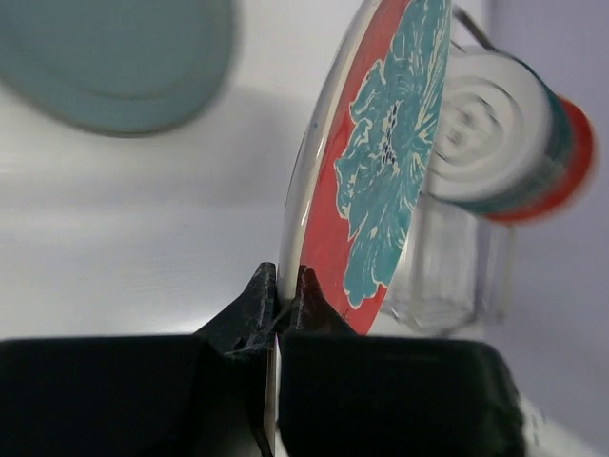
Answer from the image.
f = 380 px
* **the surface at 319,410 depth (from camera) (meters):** 0.030
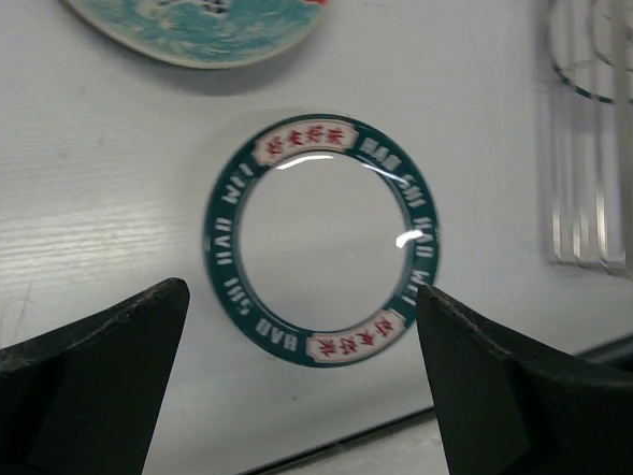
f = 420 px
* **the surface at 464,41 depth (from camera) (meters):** 0.432
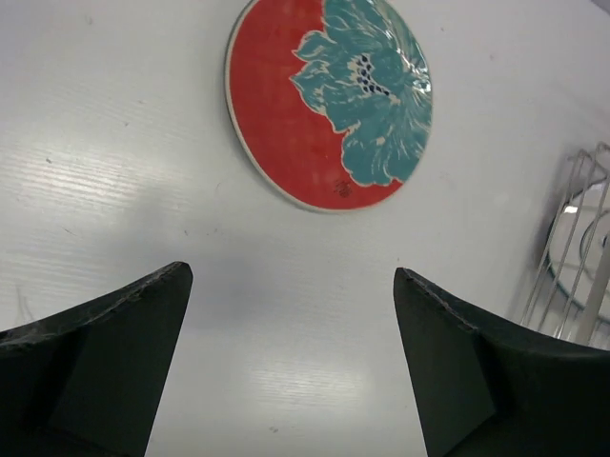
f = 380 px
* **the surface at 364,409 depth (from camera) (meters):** 0.417
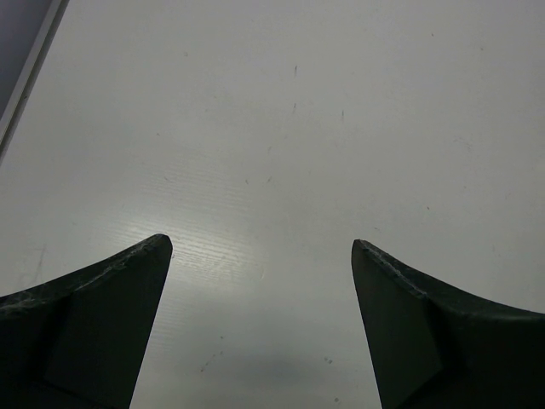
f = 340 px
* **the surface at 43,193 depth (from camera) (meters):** 0.353
